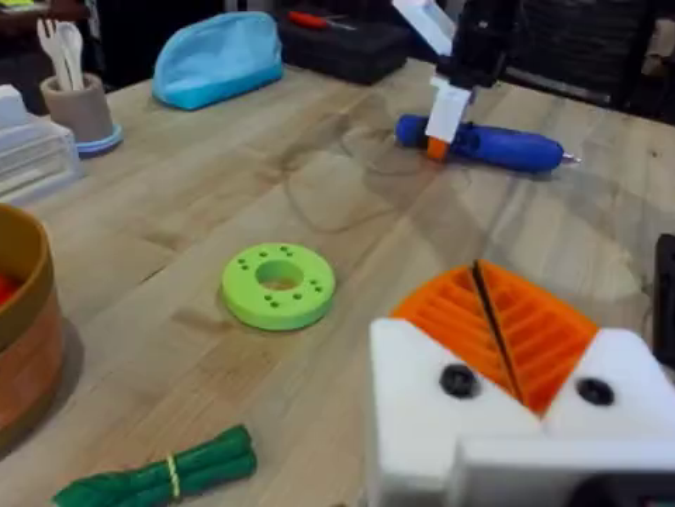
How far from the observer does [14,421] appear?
28.1 centimetres

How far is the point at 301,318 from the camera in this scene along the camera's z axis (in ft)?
1.246

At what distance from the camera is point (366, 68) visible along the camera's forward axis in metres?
0.801

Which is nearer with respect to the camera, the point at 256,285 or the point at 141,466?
the point at 141,466

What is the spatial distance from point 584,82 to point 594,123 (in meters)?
0.920

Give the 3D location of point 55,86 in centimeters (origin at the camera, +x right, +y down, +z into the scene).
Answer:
(-29.9, -17.6, 54.9)

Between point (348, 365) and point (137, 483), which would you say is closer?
point (137, 483)

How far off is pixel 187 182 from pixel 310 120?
0.226m

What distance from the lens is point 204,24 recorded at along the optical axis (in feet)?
2.207

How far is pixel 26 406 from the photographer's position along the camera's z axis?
0.284 meters

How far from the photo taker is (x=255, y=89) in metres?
0.765

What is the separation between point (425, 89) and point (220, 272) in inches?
21.92

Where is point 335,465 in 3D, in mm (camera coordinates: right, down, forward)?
(-1, 125, 302)

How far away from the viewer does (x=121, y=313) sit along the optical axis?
38.3 centimetres

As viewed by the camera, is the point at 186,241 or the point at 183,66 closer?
the point at 186,241

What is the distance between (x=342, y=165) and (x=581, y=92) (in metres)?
1.300

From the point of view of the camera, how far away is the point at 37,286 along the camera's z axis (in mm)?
266
